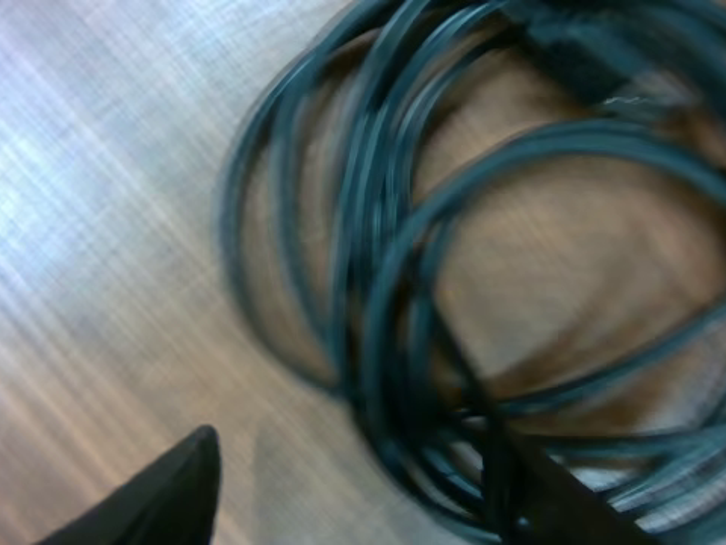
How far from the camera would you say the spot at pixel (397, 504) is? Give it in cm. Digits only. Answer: 12
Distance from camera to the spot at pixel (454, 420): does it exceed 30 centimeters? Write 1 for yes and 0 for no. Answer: 0
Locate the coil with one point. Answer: (516, 227)
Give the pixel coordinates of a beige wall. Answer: No beige wall in view
